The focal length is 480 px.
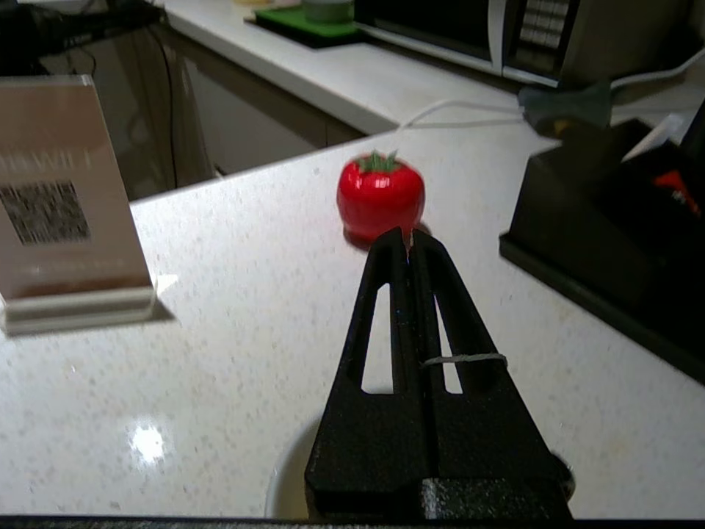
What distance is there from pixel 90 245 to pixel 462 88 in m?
0.618

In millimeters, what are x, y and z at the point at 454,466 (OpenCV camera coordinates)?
(15, 29, 67)

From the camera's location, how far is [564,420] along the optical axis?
284mm

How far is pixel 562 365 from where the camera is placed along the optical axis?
0.320 metres

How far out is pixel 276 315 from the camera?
0.351 metres

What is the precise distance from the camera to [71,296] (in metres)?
0.348

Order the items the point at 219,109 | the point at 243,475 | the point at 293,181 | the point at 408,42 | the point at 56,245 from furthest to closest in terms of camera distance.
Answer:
the point at 219,109 > the point at 408,42 > the point at 293,181 > the point at 56,245 > the point at 243,475

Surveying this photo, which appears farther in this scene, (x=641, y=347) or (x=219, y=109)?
(x=219, y=109)

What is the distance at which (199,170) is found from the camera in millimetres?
1451

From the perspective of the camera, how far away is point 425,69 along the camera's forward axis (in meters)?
0.831

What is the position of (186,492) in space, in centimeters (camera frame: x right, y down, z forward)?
(-8.5, 11.8, 24.7)

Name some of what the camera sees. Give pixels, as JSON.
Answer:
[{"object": "thin white string", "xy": [484, 357]}]

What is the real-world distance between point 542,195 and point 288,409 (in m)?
0.241

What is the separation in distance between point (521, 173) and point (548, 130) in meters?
0.128

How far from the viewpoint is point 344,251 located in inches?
16.32

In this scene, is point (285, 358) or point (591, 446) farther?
point (285, 358)

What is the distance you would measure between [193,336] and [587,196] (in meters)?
0.294

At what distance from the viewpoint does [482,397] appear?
0.079 m
